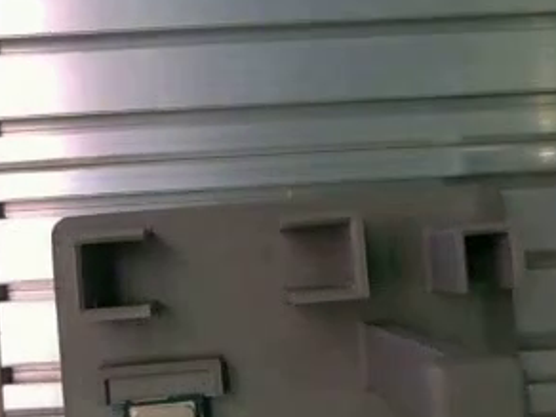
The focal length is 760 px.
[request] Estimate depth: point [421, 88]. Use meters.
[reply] About 0.380 meters
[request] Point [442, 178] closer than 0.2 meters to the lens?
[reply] No
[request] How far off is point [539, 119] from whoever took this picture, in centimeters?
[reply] About 38.5 centimeters
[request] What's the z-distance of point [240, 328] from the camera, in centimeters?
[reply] About 35.7 centimeters
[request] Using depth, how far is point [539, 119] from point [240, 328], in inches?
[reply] About 7.1 inches
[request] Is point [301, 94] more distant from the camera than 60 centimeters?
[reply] No
